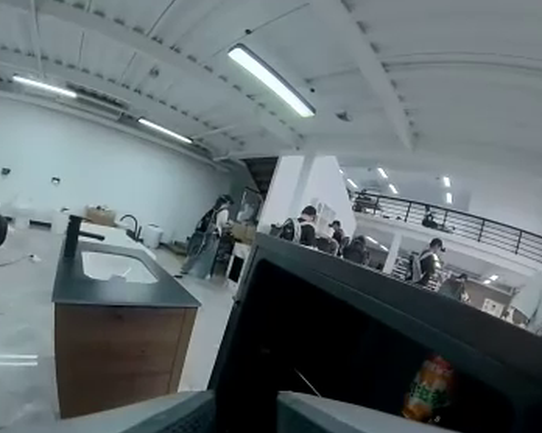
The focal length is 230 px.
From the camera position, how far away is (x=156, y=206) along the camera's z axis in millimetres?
5058

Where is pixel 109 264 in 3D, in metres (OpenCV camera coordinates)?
(-0.743, 0.188, 0.927)

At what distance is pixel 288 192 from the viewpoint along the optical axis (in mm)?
4694

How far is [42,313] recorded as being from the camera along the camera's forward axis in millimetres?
1279

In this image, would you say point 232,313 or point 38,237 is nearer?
point 232,313

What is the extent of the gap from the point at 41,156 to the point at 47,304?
4.166m

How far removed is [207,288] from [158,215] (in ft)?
8.306

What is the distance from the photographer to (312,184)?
13.572 ft

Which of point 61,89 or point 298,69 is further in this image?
point 61,89

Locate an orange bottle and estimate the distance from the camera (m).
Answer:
[429, 388], 0.238 m

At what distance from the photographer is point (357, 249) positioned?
3701 mm

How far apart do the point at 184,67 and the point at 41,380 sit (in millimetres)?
3473

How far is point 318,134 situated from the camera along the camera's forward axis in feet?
13.099

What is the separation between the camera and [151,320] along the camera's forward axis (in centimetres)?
65.0

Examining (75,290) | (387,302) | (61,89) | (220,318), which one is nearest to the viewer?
(387,302)

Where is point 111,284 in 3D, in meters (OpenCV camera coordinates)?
(-0.542, 0.207, 0.668)

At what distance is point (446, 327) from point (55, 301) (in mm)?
759

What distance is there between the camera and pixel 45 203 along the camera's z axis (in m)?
3.854
